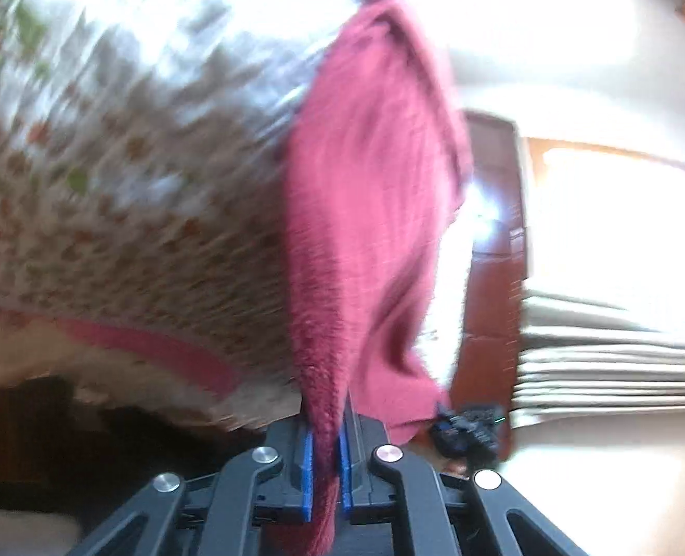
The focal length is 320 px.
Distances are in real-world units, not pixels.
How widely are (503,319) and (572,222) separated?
82.9cm

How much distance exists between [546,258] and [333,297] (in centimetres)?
171.6

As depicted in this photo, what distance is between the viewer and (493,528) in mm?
43

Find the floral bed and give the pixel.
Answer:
(80,174)

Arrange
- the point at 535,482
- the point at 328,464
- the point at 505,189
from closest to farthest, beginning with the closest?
the point at 328,464
the point at 535,482
the point at 505,189

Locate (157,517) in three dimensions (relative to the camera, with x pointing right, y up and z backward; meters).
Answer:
(-0.039, -0.050, -0.044)

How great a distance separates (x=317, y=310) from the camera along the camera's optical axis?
0.304 ft

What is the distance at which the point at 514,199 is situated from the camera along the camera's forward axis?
4.752 feet

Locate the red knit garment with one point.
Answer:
[366,206]

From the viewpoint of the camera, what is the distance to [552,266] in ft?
4.61

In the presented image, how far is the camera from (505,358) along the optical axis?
1.21 meters

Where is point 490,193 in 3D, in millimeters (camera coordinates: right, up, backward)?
(764, 451, -1481)

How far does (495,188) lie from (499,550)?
5.654 ft

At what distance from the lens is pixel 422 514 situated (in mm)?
49

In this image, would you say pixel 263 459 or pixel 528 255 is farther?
pixel 528 255

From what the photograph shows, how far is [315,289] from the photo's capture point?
3.66 inches

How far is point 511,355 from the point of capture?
1201mm

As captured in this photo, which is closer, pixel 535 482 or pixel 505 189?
pixel 535 482

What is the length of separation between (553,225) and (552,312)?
611 millimetres
